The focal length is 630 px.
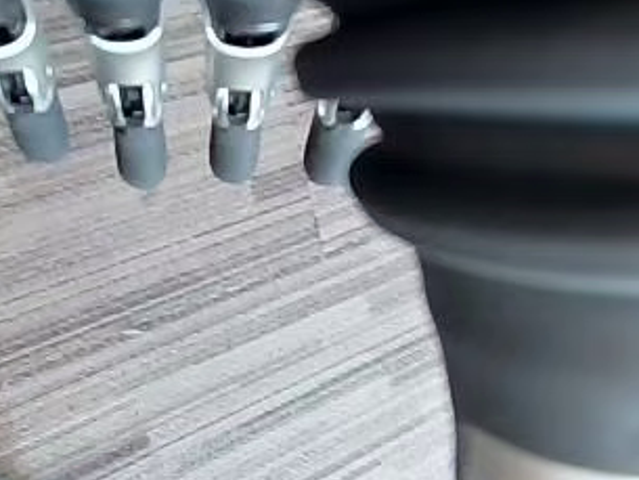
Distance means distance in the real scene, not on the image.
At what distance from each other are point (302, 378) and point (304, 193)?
196mm

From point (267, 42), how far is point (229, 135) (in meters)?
0.055

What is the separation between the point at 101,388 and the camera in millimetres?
548

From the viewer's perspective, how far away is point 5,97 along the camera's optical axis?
13.4cm

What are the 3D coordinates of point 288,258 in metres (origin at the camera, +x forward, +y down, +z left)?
(0.663, 0.020, 0.034)

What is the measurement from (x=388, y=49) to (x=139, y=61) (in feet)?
0.325

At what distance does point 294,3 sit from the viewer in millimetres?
110

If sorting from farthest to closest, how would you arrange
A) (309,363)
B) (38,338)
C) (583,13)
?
1. (309,363)
2. (38,338)
3. (583,13)

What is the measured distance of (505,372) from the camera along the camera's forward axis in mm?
69

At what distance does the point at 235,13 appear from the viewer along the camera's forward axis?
0.111 meters

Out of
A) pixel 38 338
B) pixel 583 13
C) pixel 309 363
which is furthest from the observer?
pixel 309 363

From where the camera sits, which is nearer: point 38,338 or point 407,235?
point 407,235

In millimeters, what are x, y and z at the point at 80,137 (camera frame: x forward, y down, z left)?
(529, -91, 209)

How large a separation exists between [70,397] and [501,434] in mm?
533

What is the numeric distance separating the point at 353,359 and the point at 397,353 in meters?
0.063

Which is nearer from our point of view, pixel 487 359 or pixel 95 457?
pixel 487 359

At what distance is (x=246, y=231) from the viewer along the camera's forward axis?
2.077ft

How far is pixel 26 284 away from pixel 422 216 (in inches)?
20.13

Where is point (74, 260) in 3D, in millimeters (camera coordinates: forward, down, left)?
(531, 18, 217)

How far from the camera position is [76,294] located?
0.533 m

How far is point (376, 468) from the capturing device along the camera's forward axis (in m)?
0.741

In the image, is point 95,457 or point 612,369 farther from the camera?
point 95,457

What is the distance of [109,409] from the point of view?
553 mm
